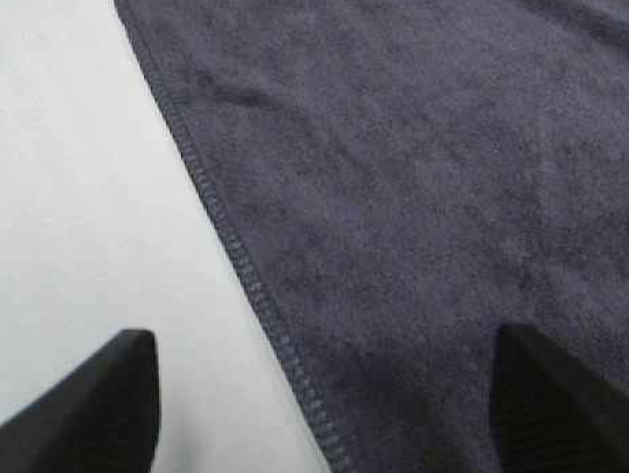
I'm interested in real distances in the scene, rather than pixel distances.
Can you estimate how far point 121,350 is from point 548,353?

2.6 inches

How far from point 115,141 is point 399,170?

4.1 inches

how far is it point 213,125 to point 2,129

2.9 inches

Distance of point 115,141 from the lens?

9.6 inches

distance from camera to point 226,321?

8.1 inches

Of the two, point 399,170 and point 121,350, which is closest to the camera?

point 121,350

